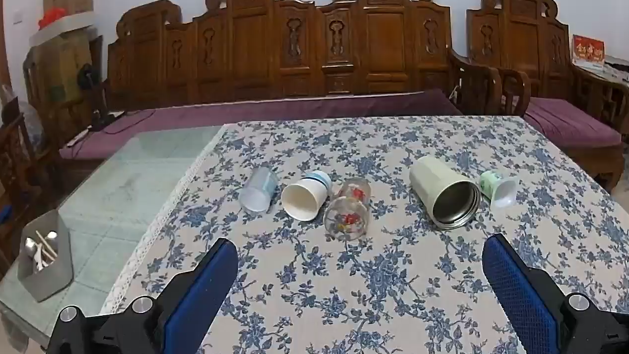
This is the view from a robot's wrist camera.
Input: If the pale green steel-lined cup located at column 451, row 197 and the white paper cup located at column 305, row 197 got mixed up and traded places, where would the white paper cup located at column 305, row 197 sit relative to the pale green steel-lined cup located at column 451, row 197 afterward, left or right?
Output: right
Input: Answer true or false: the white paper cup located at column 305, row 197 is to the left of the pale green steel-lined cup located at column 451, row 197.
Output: true
